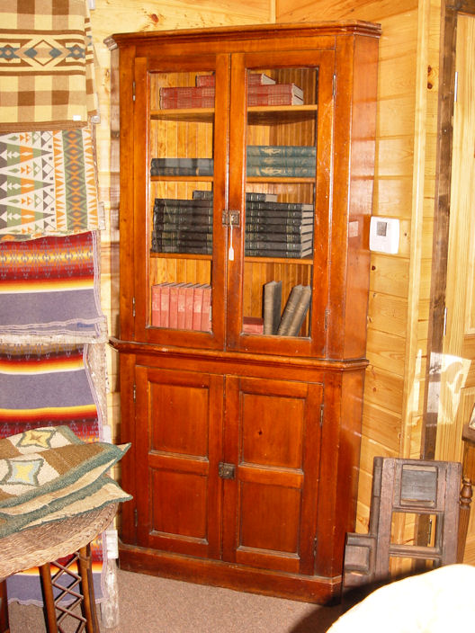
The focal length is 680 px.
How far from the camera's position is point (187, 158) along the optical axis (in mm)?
2359

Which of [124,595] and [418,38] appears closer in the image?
[418,38]

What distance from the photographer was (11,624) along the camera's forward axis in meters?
2.27

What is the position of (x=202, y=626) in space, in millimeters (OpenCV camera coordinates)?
(-116, 1036, 2264)

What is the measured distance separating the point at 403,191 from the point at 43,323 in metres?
1.25

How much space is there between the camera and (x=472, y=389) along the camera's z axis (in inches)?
91.4

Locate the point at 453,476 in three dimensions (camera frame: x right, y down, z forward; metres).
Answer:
(0.47, 0.35, 1.48)

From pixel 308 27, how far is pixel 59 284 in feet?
3.78

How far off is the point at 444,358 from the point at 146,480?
45.6 inches

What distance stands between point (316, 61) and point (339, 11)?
14.0 inches

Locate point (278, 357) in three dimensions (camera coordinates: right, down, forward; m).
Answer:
(0.14, 0.14, 2.29)

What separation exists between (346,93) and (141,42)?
724 millimetres

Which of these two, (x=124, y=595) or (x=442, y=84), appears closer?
(x=442, y=84)

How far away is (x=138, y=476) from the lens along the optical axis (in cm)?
252

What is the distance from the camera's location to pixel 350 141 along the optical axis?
2.15m

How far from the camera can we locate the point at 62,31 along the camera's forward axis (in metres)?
2.23

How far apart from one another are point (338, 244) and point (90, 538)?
3.83 feet

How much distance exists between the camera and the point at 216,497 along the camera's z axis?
8.02 ft

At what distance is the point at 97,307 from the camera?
2.31 metres

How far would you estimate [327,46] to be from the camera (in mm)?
2121

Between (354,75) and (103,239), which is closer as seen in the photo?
(354,75)
